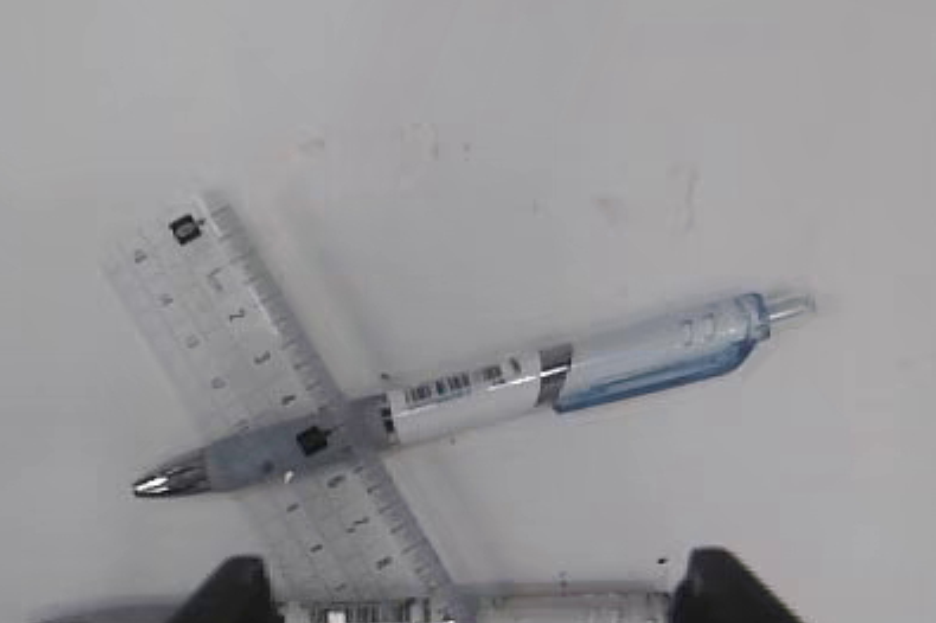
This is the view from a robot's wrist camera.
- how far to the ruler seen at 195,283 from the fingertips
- 0.136 metres
